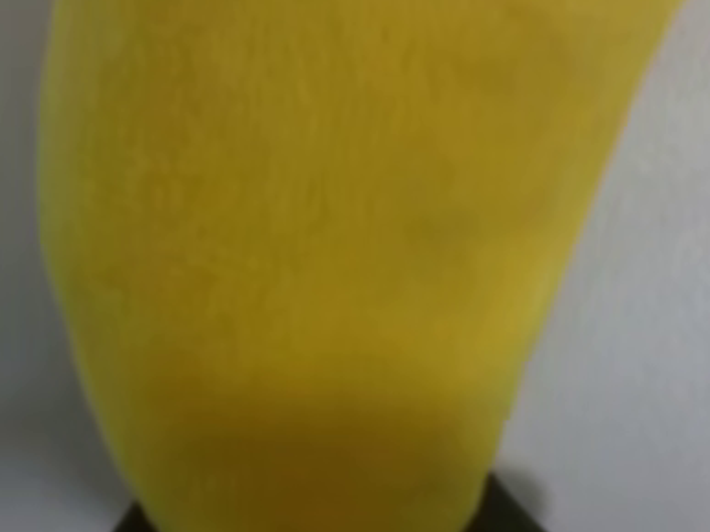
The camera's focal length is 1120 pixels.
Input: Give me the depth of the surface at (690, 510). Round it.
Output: 15 cm, roughly.
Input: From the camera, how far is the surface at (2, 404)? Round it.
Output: About 13 cm.
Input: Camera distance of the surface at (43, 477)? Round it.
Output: 14 cm or so.
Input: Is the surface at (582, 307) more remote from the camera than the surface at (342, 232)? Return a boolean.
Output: true
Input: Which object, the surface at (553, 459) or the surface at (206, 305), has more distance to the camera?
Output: The surface at (553, 459), I'd say.
